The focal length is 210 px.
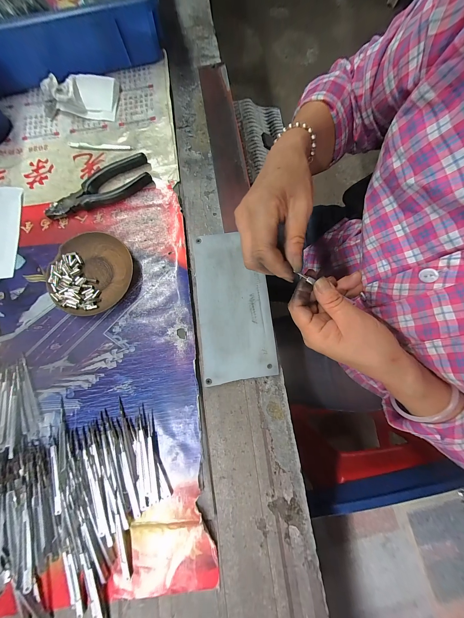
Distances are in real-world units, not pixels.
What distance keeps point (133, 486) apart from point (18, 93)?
2.089 ft

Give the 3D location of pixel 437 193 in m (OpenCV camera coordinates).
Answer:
(0.175, -0.098, 0.181)

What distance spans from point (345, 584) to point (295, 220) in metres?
0.563

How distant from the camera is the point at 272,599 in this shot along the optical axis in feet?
0.733

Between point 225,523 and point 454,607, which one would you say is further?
point 454,607

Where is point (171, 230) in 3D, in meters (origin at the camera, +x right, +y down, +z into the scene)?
(-0.088, -0.114, 0.311)

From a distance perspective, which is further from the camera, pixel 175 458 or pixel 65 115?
pixel 65 115

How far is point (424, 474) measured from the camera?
0.357 meters

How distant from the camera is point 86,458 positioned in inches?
9.86

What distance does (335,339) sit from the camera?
0.678ft

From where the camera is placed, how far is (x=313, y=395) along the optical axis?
761 millimetres

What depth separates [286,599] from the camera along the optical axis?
222 mm

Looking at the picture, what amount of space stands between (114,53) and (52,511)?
0.640 meters

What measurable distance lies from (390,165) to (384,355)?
18.7 cm

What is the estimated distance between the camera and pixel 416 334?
222 mm

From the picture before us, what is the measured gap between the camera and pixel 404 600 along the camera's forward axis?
1.120 feet

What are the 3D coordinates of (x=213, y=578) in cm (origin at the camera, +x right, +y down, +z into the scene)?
(-1.9, 28.9, 22.8)

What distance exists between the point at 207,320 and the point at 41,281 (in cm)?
24.6

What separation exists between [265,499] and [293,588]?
0.276 feet

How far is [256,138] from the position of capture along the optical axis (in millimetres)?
973

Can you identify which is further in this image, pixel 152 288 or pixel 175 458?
pixel 152 288
